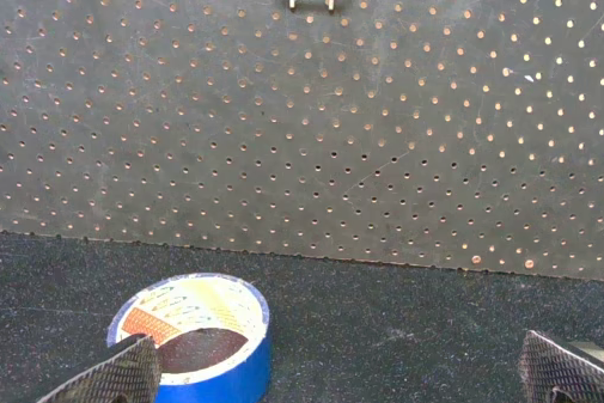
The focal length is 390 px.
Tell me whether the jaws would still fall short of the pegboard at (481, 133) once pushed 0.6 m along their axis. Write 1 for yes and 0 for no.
0
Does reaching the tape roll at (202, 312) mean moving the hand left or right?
Left.
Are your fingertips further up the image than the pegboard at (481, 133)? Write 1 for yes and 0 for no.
0.
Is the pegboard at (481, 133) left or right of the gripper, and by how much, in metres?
Right 0.098 m.
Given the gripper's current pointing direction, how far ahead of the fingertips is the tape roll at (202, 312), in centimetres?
12.8 cm.
